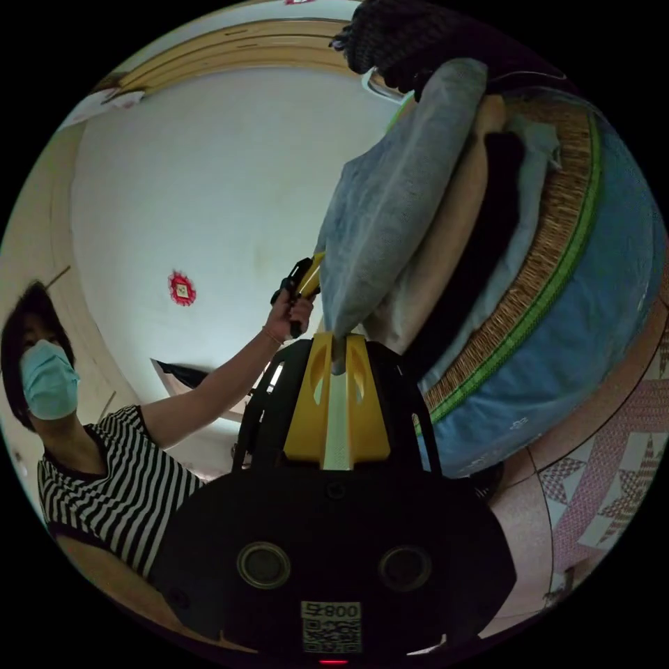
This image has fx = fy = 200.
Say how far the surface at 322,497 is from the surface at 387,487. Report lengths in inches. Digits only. 0.7
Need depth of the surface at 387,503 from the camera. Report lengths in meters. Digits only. 0.041
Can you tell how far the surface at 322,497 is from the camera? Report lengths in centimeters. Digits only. 4.3
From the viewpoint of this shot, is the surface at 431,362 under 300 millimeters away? yes
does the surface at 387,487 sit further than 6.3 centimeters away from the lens no
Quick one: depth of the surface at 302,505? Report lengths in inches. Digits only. 1.6
